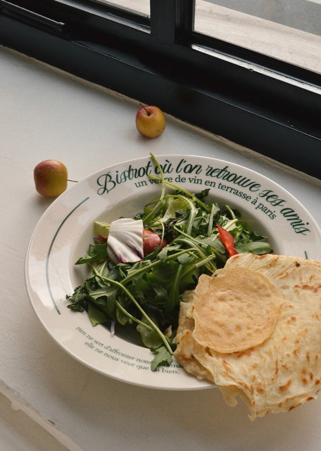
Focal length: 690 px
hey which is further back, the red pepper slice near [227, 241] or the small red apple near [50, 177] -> the small red apple
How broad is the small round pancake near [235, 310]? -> 0.078 metres
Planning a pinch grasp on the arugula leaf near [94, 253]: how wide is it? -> 0.017 metres
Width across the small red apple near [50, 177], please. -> 0.037 metres
